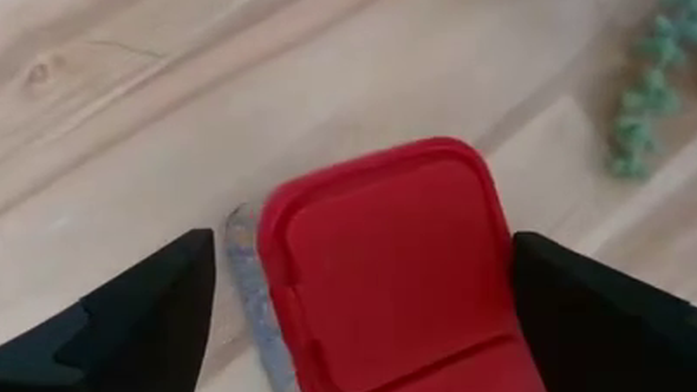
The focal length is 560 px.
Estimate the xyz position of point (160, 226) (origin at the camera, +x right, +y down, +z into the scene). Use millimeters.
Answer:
(-59, 9, 172)

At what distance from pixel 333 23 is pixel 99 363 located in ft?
0.49

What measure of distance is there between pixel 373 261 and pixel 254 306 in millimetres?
89

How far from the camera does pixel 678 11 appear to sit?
20.0 centimetres

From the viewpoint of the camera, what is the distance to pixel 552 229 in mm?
201

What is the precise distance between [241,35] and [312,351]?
4.59 inches

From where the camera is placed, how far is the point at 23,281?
163mm

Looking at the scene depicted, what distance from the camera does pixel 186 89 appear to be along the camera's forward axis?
17.5 centimetres

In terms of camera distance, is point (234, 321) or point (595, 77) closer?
point (234, 321)

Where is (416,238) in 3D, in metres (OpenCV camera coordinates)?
(0.012, 0.007, 0.102)

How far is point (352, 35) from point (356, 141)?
0.117 feet

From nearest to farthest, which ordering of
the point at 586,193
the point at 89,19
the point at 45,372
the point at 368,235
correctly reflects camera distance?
1. the point at 45,372
2. the point at 368,235
3. the point at 89,19
4. the point at 586,193

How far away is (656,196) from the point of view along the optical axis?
0.688 feet

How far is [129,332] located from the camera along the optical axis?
0.214 feet

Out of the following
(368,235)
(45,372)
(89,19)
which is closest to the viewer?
(45,372)

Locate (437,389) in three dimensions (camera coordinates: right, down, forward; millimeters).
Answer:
(16, 34, 103)

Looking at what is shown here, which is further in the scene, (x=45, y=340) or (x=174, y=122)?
(x=174, y=122)

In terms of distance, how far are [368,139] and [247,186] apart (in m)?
0.04

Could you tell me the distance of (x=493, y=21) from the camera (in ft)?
0.65

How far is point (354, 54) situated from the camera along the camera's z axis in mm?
187

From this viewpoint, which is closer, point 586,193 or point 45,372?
point 45,372

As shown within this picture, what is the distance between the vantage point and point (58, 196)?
0.17 metres

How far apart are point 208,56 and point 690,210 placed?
0.18m
